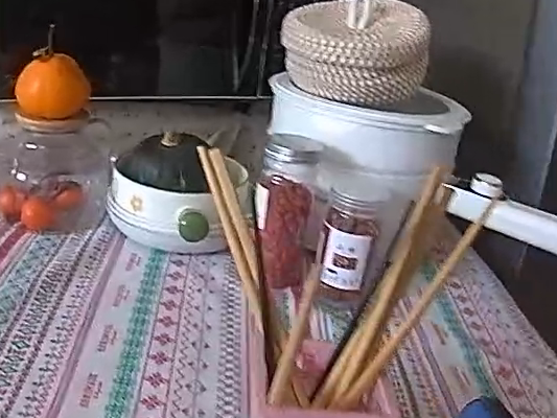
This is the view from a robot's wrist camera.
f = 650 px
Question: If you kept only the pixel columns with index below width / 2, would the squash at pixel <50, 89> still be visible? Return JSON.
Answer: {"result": "yes"}

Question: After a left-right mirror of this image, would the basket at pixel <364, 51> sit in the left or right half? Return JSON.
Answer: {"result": "left"}

